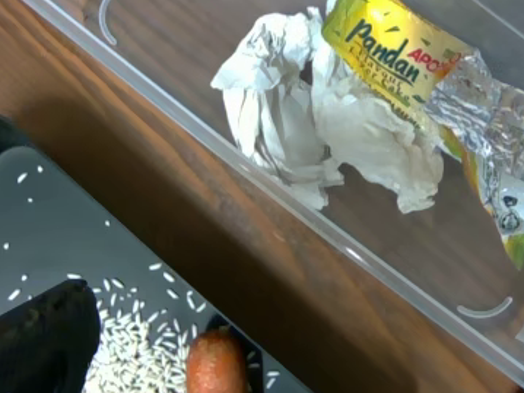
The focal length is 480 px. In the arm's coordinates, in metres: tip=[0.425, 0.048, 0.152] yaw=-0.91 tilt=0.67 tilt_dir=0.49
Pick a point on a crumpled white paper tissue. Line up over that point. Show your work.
Crumpled white paper tissue: pixel (316, 120)
Spot straight below the gripper: (275, 259)
Offset right in the picture ≈ 0.017 m
Offset up in the picture ≈ 0.069 m
Picture right, in the arm's axes = (cos(yaw), sin(yaw)) = (cos(-0.91), sin(-0.91)) = (0.614, -0.790)
Picture up, in the arm's axes = (-sin(yaw), cos(yaw)) = (0.790, 0.614)
Move = offset right * picture right + offset up * picture up = 0.017 * (0.614, -0.790) + 0.069 * (0.790, 0.614) = (0.065, 0.029) m
Goal = tip + move = (0.425, 0.048) + (0.065, 0.029) = (0.490, 0.077) m
Distance to move = sqrt(0.065^2 + 0.029^2) = 0.071 m
Already lined up (within 0.02 m)? 0.071 >= 0.02, so no
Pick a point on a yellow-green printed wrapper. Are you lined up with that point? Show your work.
Yellow-green printed wrapper: pixel (410, 53)
Spot straight below the gripper: (275, 259)
Offset right in the picture ≈ 0.064 m
Offset up in the picture ≈ 0.104 m
Picture right, in the arm's axes = (cos(yaw), sin(yaw)) = (cos(-0.91), sin(-0.91)) = (0.614, -0.790)
Picture up, in the arm's axes = (-sin(yaw), cos(yaw)) = (0.790, 0.614)
Move = offset right * picture right + offset up * picture up = 0.064 * (0.614, -0.790) + 0.104 * (0.790, 0.614) = (0.121, 0.013) m
Goal = tip + move = (0.425, 0.048) + (0.121, 0.013) = (0.546, 0.061) m
Distance to move = sqrt(0.121^2 + 0.013^2) = 0.122 m
Lined up (within 0.02 m)? 0.122 >= 0.02, so no
